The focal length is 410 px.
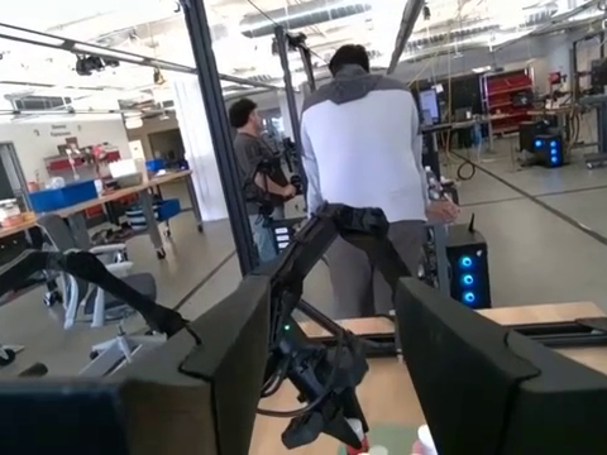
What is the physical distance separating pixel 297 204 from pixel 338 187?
903 mm

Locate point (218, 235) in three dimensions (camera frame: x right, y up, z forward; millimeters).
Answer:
(-1126, -107, 5403)

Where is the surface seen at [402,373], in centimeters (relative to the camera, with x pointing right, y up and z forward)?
(20.6, -30.3, 85.5)

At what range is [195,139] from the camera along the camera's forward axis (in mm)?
5605

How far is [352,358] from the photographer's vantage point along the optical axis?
1.829ft

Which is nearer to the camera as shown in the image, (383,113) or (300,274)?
(300,274)

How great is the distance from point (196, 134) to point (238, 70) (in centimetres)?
103.4

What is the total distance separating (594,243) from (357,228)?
11.317 ft

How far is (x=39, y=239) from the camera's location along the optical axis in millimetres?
3605

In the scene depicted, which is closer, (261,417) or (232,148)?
(261,417)

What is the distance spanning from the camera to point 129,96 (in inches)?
218.12

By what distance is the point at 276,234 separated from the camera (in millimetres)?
2329

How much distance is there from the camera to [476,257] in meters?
2.479

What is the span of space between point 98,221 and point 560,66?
636.7 centimetres

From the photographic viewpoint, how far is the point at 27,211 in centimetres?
353.7

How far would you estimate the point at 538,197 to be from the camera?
183.78 inches

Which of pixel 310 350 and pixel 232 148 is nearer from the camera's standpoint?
pixel 310 350

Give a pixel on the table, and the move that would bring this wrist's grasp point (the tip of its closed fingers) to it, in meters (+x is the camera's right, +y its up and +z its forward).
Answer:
(516, 316), offset (0.493, -0.193, 0.861)
